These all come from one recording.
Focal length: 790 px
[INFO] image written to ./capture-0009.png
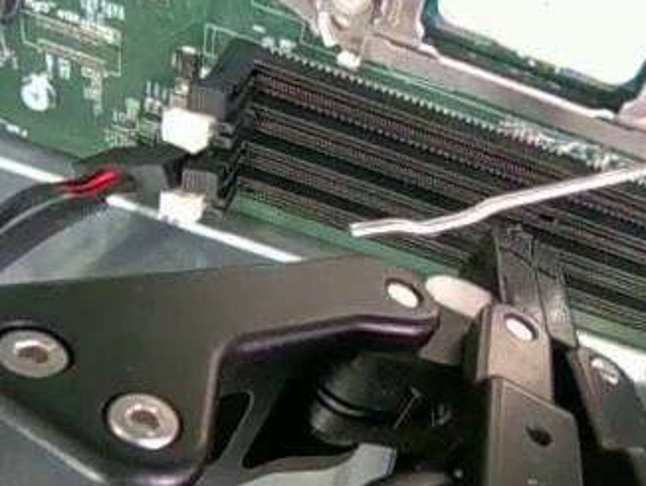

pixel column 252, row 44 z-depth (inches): 7
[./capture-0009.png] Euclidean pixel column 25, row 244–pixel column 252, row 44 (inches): 2
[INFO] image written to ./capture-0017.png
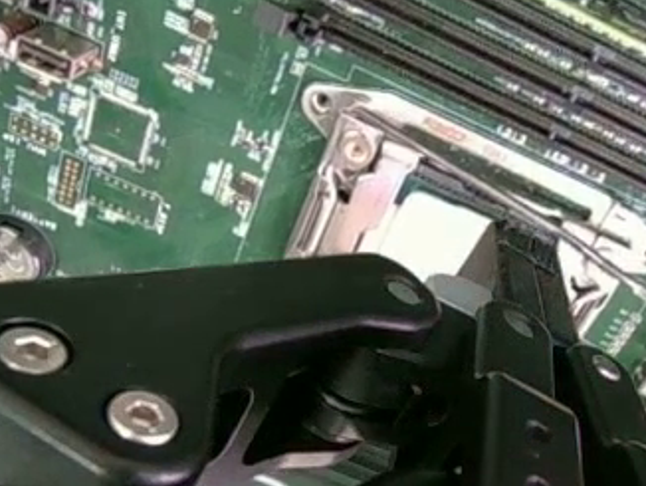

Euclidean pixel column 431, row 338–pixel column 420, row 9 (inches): 4
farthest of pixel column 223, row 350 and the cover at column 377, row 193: cover at column 377, row 193
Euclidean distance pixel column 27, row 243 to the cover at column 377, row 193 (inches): 4
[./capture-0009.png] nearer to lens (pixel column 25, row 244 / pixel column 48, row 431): pixel column 48, row 431
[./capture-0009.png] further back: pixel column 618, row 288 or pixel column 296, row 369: pixel column 618, row 288
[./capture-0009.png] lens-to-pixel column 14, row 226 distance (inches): 6
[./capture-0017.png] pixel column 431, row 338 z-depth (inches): 5
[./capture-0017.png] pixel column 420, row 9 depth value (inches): 7
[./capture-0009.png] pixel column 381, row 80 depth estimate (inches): 6
